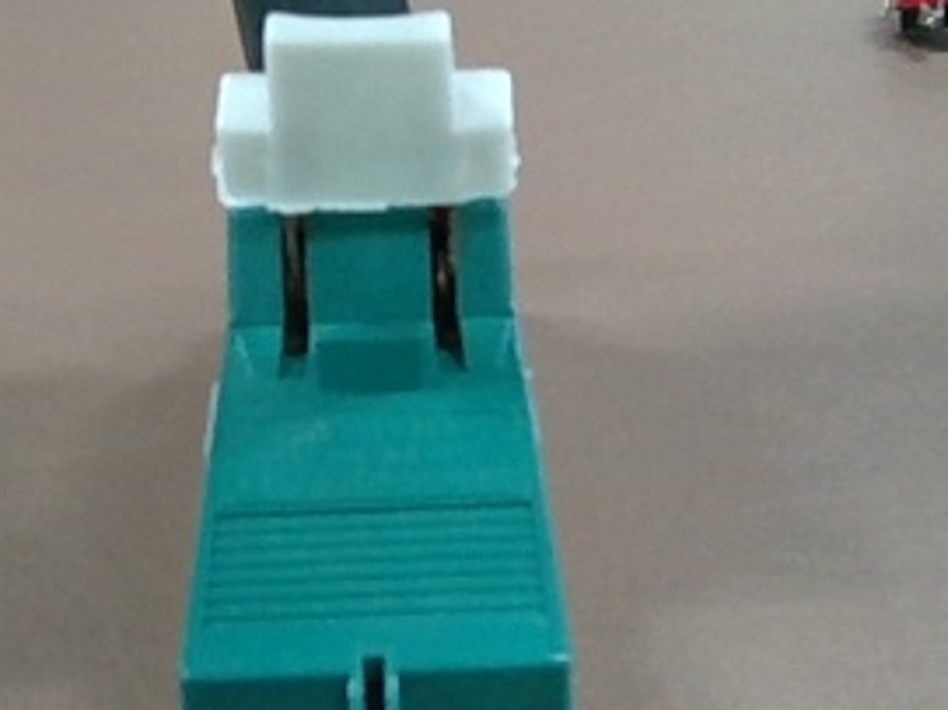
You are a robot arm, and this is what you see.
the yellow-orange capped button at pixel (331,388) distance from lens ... no yellow-orange capped button in view
the load switch at pixel (376,557) camera depth ... 15.9 cm
